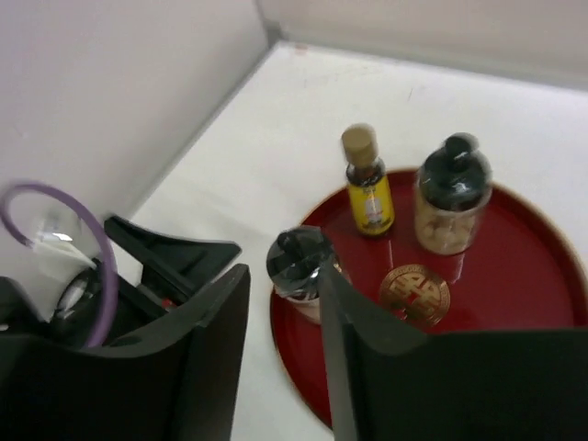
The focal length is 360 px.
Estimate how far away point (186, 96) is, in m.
0.653
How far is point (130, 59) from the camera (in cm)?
54.4
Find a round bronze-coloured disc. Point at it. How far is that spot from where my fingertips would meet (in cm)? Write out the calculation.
Where the fingertips would meet: pixel (283, 270), depth: about 14.9 cm
Round bronze-coloured disc: pixel (415, 292), depth: about 37.5 cm
Forward = object depth - fingertip depth = 37.5 - 14.9 = 22.6 cm
Right of the fingertips: about 13.0 cm
Down from the fingertips: about 5.2 cm
Distance = sqrt(forward^2 + right^2 + down^2) = sqrt(22.6^2 + 13.0^2 + 5.2^2) = 26.6 cm
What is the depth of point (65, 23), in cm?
45.8
